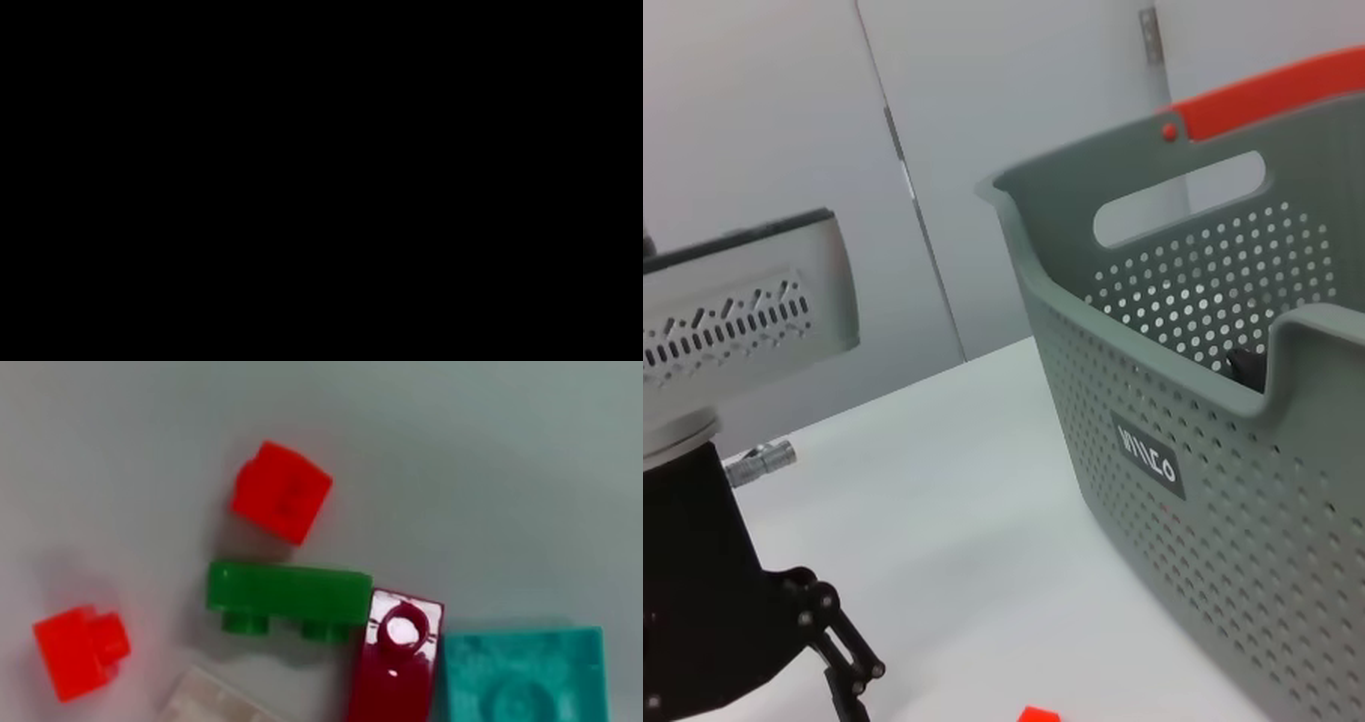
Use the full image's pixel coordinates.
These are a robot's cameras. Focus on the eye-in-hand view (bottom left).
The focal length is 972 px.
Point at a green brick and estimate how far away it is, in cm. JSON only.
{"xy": [288, 598], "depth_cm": 18.6}
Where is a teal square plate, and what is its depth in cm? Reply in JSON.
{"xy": [527, 711], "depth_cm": 19.2}
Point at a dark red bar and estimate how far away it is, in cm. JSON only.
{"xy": [385, 716], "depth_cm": 18.9}
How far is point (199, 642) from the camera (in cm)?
19.7
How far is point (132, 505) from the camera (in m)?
0.200
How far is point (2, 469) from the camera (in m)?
0.198
